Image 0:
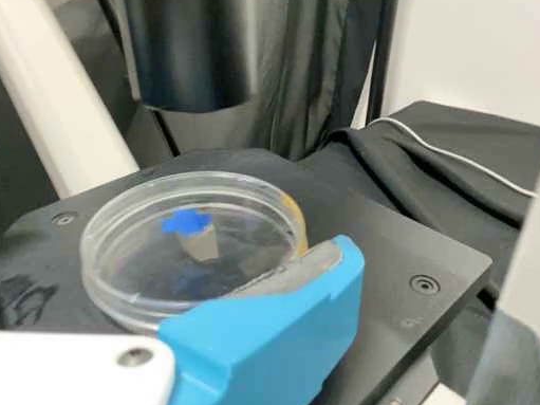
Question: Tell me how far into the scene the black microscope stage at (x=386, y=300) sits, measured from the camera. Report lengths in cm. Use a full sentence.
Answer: The black microscope stage at (x=386, y=300) is at a depth of 19.1 centimeters.

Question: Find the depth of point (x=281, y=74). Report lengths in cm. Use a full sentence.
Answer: Judging by eye, point (x=281, y=74) is 99.1 centimeters from the camera.

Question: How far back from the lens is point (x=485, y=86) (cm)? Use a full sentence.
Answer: The range from the camera to point (x=485, y=86) is 84.4 centimeters.

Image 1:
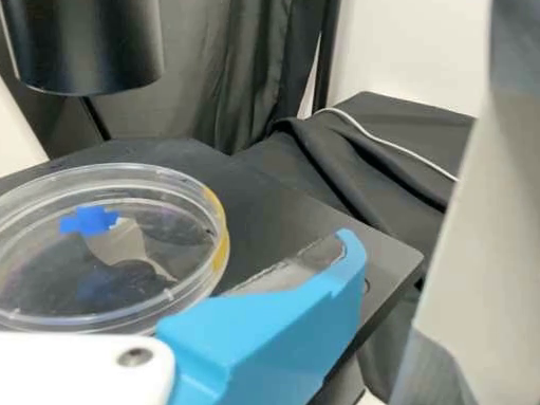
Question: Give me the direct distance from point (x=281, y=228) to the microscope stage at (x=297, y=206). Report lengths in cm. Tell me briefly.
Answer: Straight-line distance, point (x=281, y=228) to the microscope stage at (x=297, y=206): 2.0 centimeters.

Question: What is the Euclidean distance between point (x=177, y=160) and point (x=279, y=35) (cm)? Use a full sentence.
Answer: As the crow flies, point (x=177, y=160) to point (x=279, y=35) is 81.2 centimeters.

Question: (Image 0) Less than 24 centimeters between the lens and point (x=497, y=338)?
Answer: Yes.

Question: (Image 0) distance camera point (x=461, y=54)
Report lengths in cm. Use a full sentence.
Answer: Point (x=461, y=54) has a depth from the camera of 86.0 centimeters.

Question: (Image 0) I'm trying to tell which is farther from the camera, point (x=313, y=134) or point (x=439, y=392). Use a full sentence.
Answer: From the camera's viewpoint, the farther of point (x=313, y=134) and point (x=439, y=392) is point (x=313, y=134).

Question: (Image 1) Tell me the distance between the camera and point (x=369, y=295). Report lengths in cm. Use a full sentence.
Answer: From where the picture was taken, point (x=369, y=295) is about 18.0 centimeters away.

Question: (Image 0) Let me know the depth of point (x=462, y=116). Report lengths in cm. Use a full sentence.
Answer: The distance between the camera and point (x=462, y=116) comes out to 84.9 centimeters.

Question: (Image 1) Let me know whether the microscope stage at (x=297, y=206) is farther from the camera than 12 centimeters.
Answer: Yes.

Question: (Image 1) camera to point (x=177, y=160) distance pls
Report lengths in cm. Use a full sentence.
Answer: The image puts point (x=177, y=160) at a depth of 26.2 centimeters.

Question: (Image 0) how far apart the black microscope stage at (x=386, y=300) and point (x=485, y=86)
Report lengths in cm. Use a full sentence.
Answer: The black microscope stage at (x=386, y=300) and point (x=485, y=86) sit about 78.5 centimeters from each other.

